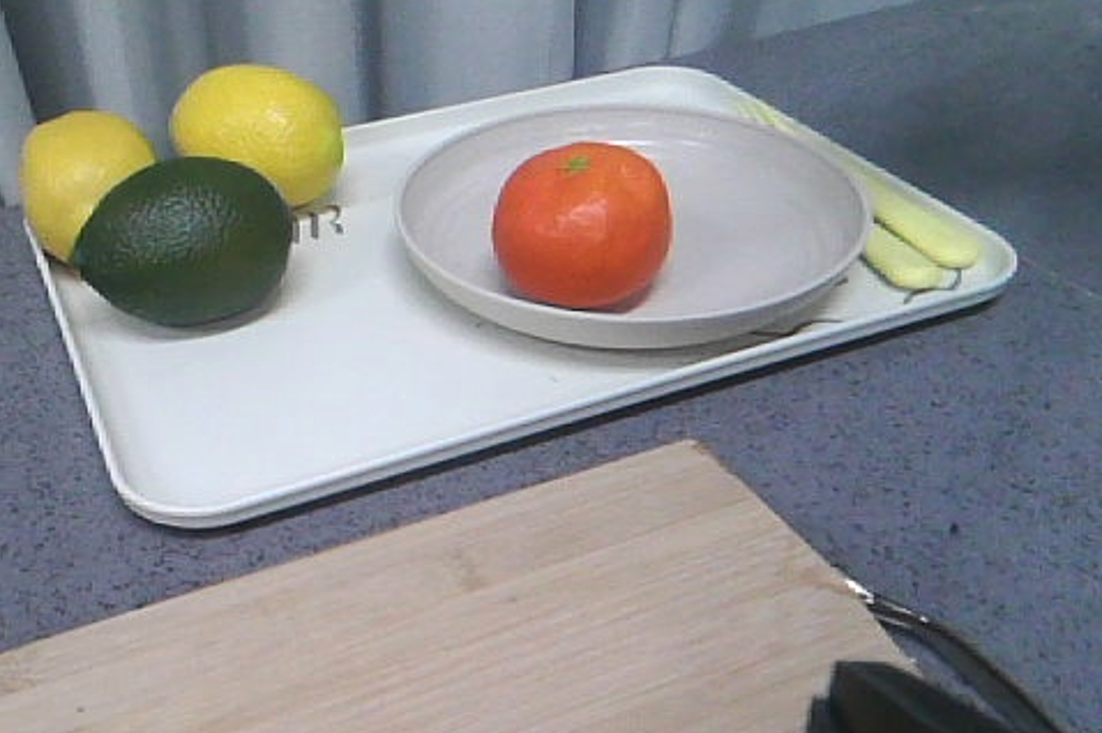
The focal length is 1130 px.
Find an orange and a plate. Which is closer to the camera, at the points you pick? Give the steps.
Orange: at (584, 222), depth ~ 43.0 cm
Plate: at (768, 215), depth ~ 52.1 cm
Depths: 43.0 < 52.1
Closer: orange
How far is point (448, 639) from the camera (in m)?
0.318
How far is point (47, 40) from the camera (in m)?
0.549
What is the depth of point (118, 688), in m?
0.307
